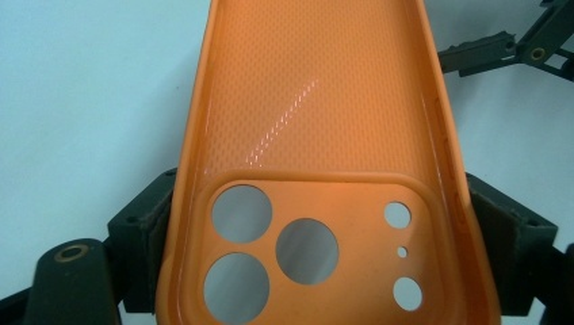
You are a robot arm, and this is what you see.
How far from the camera would you say point (359, 174) is, in centimetres? Just the number.
Answer:
8.6
How far would I have to move to get from point (519, 44) to point (337, 23) in a straight line, in centimetres? Just the number.
Answer:
8.3
Distance of point (161, 83) from the lens, in centimetres? Just the number.
Answer:
18.5
What depth would a depth sensor at the camera report for point (401, 283), in centimetres? Just the number.
Answer:
14.5
Along the viewing direction, how far away is point (562, 209), in centimetres? Just the number.
Answer:
16.8
Of point (337, 23) and point (475, 211), which is a longer way from the camera?
Answer:
point (337, 23)
distance from camera to point (519, 44), in centimetres? Just the number.
Answer:
13.0
how far apart point (562, 209) and point (359, 174)
(in centimetres) Just the number.
Answer:
16.1
